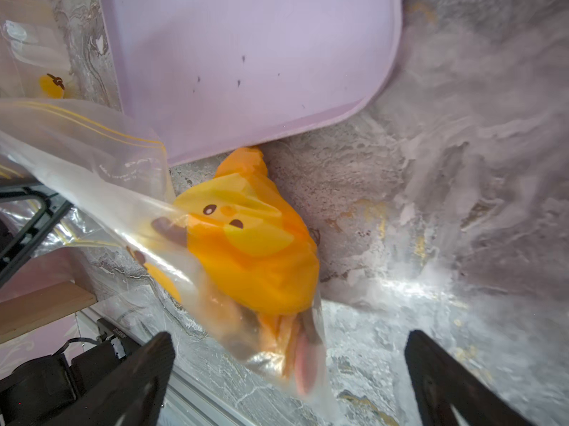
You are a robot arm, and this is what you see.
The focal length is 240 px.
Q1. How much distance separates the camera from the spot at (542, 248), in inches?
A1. That's 3.9 inches.

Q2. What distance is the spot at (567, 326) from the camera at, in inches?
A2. Roughly 3.9 inches.

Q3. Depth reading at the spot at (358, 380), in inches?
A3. 6.4 inches, roughly.

